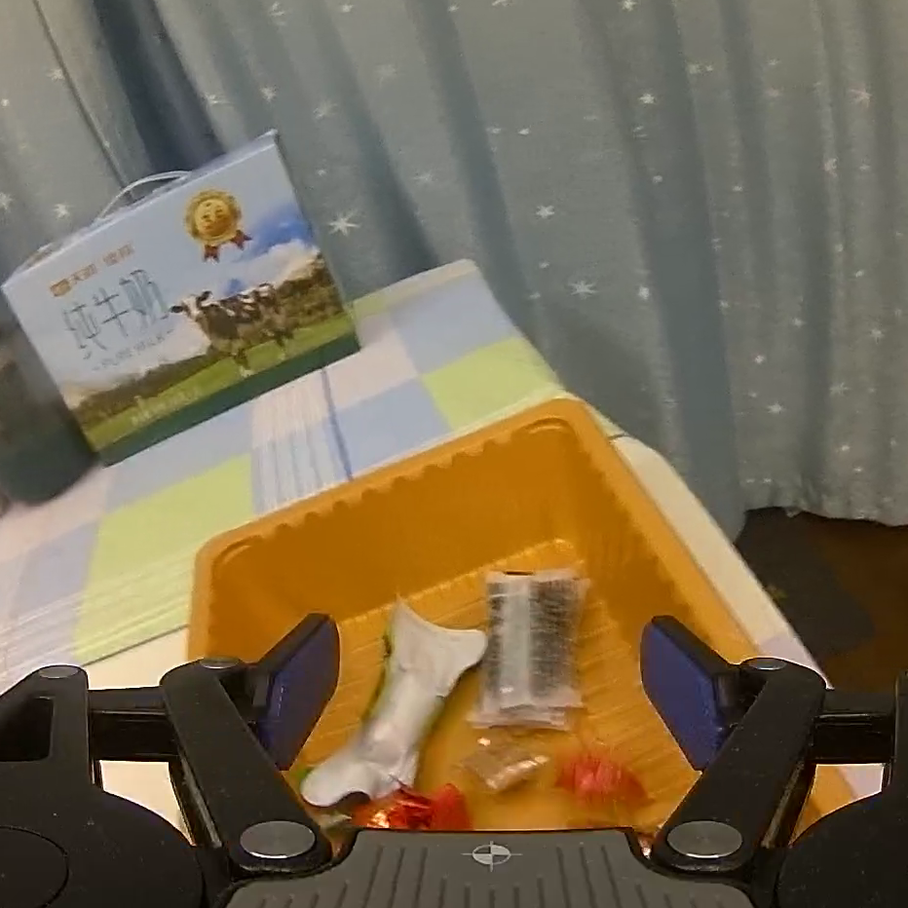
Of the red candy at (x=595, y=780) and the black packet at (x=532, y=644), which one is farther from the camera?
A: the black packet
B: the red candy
A
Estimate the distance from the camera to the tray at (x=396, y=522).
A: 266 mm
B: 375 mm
B
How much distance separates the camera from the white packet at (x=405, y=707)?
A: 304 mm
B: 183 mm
A
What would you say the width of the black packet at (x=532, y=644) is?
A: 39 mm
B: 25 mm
A
